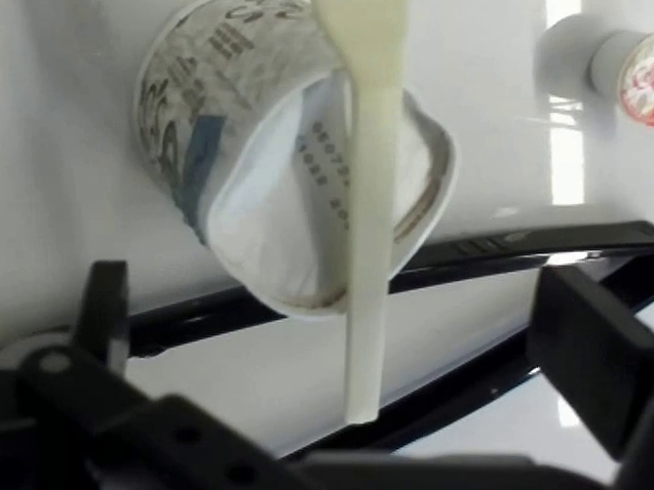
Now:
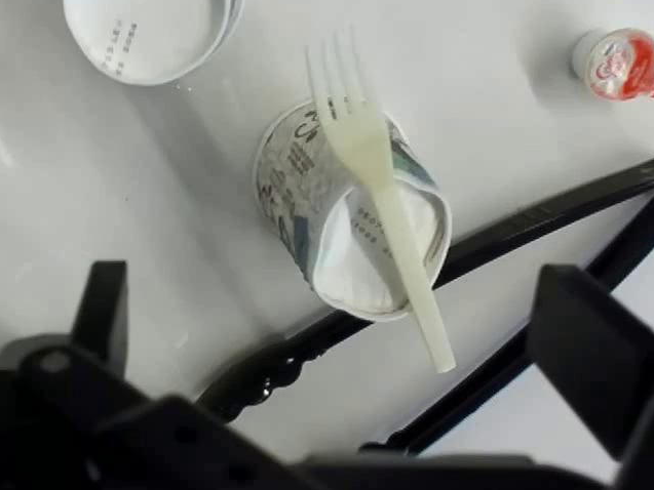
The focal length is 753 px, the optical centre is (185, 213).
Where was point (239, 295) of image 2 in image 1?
[65, 238]
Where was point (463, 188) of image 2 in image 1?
hidden
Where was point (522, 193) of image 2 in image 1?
[473, 215]
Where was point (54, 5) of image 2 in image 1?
out of view
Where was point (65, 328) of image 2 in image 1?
out of view
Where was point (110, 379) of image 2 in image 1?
on the gripper
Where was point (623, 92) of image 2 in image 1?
out of view
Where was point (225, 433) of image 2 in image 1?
on the gripper
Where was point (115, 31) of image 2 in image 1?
out of view
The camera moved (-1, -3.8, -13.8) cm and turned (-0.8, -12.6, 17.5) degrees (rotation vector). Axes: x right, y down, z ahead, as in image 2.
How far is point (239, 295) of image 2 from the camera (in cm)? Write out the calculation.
In image 1: (65, 238)
Lens distortion: small
Without the rotation = (65, 238) rotated by (0.8, 12.6, -17.5) degrees = (240, 237)
Disparity in y = 237 - 295 = -58 px
Pixels from centre = 237 - 213 = 24 px
Depth = (focal length * move down - pixels from centre * move ahead) / disparity = (753 * (-3.8) - 24 * (-13.8)) / (-58) = (-2861.4 - (-331.2)) / (-58) = -2530.2 / (-58) = 43.6 cm
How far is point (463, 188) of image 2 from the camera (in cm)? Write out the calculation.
In image 1: hidden, so can't triangulate
Depth: about 41.2 cm
